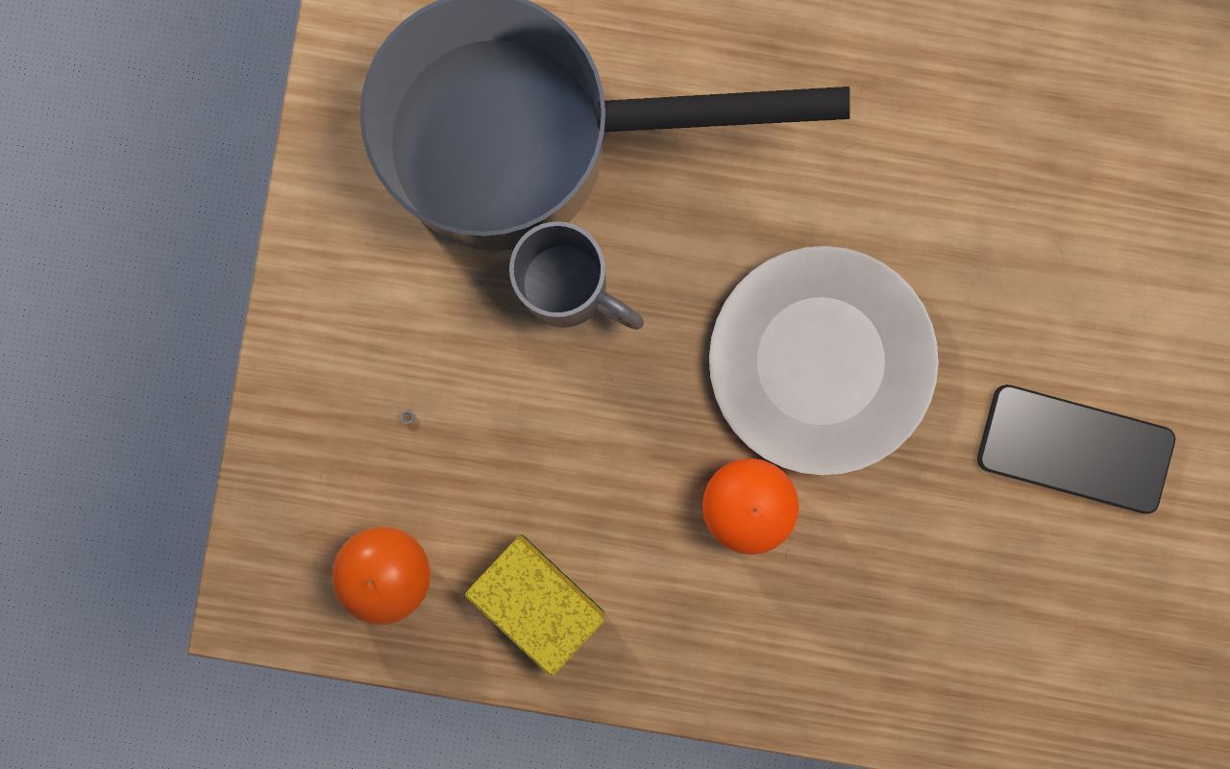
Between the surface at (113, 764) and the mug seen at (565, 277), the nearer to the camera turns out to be the mug seen at (565, 277).
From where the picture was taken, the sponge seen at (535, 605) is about 88.4 cm away.
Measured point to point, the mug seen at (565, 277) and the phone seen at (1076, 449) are 41.0 cm apart.
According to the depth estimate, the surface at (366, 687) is 183.7 cm from the camera.
